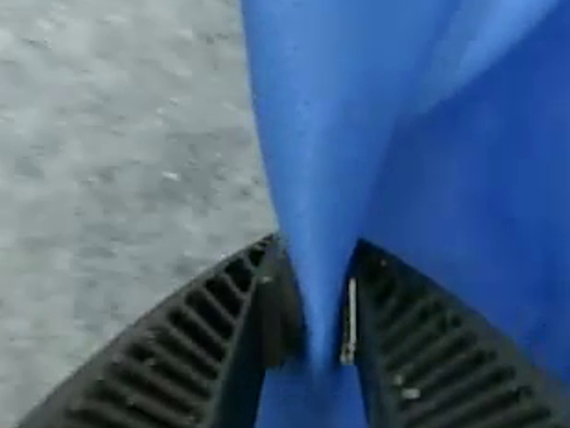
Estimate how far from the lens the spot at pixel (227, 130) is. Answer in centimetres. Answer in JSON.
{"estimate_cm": 21.2}
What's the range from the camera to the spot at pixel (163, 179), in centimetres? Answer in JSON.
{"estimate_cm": 20.6}
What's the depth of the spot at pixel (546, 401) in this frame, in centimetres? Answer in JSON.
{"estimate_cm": 9.2}
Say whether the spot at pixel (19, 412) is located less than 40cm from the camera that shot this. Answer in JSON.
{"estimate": true}
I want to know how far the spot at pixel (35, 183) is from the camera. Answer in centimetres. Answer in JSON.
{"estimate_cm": 20.0}
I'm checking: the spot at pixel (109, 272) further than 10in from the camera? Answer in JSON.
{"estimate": false}
